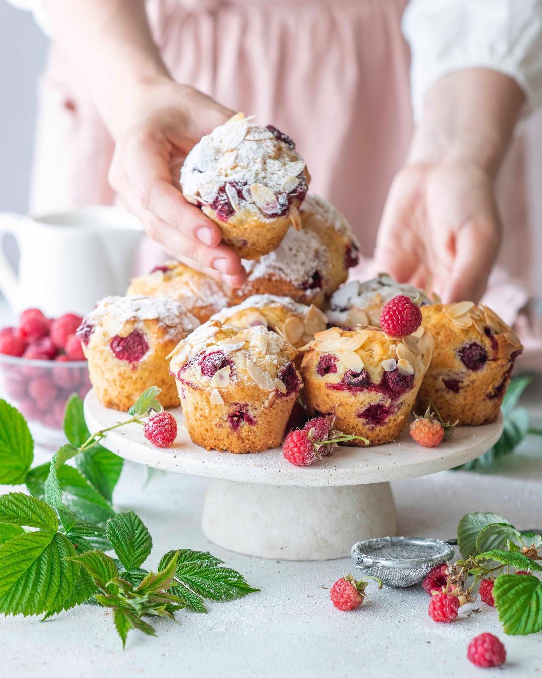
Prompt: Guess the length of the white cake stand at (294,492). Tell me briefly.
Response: 21.5 cm.

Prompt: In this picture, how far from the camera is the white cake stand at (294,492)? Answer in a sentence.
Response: It's roughly 71.2 cm from the lens.

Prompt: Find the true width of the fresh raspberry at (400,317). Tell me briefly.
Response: 2.2 cm or so.

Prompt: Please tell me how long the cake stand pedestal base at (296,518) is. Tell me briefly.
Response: 11.0 cm end to end.

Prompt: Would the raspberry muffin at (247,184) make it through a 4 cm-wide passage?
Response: no

